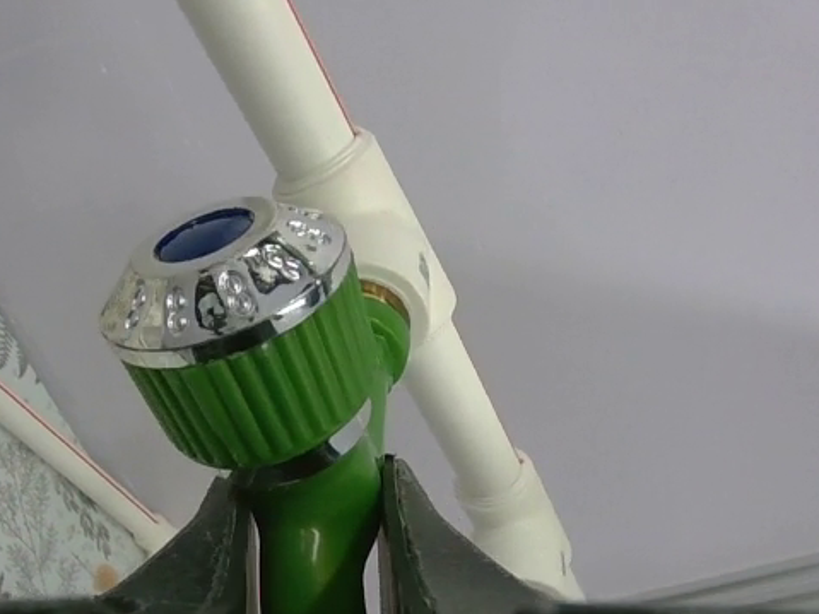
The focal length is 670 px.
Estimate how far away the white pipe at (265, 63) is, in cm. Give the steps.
Real size ≈ 2.3 cm
Edge pixels: (226, 86), (307, 39)
Size in the image = sqrt((307 - 226)^2 + (86 - 39)^2) = 94 px
Depth = focal length * real size / size in the image = 670 * 2.3 / 94 = 16.4 cm
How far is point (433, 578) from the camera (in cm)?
8.4
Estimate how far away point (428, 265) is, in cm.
19.4
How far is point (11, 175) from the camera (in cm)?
52.9
